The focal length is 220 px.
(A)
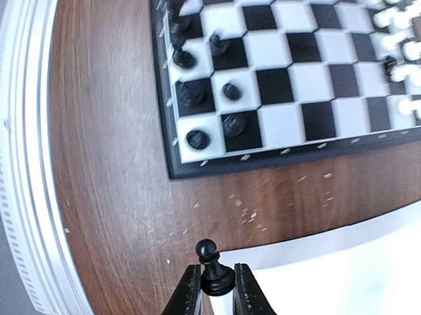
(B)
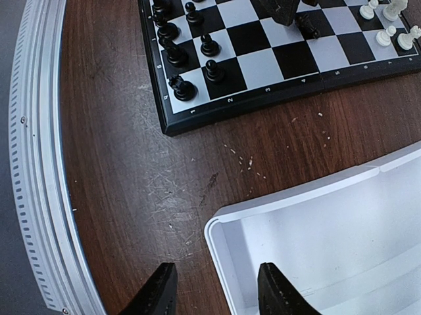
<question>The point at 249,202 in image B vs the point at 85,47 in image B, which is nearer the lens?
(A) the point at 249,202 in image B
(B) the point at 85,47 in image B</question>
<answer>(A)</answer>
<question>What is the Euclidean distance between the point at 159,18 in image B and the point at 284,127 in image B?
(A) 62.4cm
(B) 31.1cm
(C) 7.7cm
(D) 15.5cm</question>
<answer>(D)</answer>
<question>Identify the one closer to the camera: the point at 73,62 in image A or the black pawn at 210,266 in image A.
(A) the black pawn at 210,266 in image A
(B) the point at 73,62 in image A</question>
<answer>(A)</answer>
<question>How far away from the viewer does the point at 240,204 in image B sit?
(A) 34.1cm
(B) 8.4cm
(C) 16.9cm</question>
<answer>(C)</answer>
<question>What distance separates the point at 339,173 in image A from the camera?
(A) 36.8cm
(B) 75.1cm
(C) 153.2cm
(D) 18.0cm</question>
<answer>(D)</answer>
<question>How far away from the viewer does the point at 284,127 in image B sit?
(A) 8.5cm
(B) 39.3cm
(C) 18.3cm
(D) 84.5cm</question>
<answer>(C)</answer>
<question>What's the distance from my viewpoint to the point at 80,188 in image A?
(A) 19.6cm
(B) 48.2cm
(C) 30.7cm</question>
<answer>(A)</answer>
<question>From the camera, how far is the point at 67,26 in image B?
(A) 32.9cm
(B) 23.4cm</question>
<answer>(B)</answer>
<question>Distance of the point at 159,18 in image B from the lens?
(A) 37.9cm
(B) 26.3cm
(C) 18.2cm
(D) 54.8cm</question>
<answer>(C)</answer>
